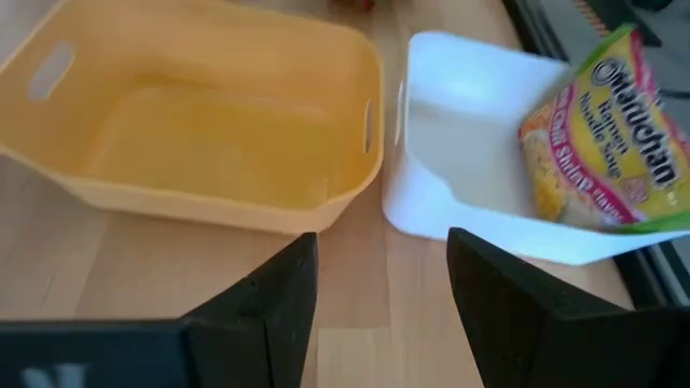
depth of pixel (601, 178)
232 mm

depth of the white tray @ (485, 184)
302 mm

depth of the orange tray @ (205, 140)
274 mm

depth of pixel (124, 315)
204 mm

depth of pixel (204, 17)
247 mm

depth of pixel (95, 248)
221 mm

